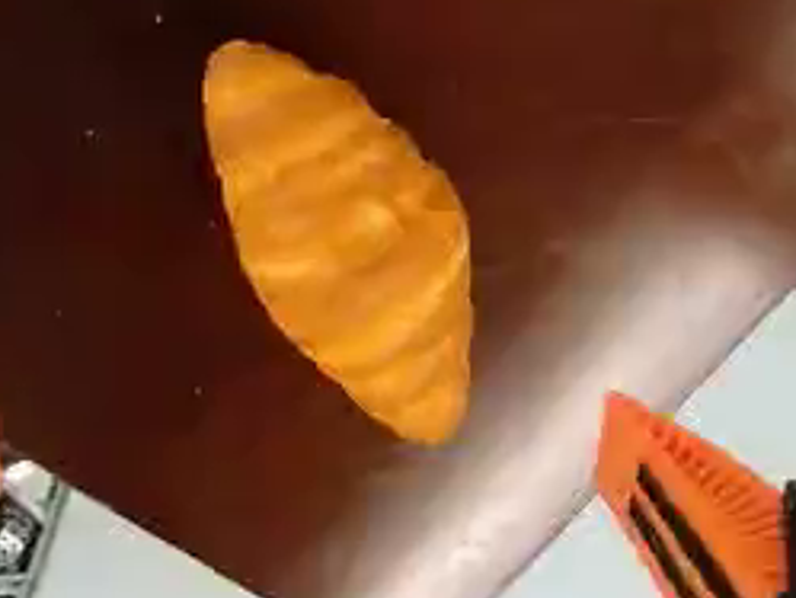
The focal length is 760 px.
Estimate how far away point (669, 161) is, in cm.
26.2
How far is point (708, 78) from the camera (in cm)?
25.5
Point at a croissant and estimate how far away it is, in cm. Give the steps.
Location: (353, 241)
Edge pixels: (206, 94), (468, 356)
Apparent size = √((468 − 206)² + (356 − 94)²) = 371 px
Physical size ≈ 11.4 cm
Depth = focal length × physical size ÷ apparent size = 760 × 11.4 ÷ 371 = 23.4 cm
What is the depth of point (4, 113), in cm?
24.0
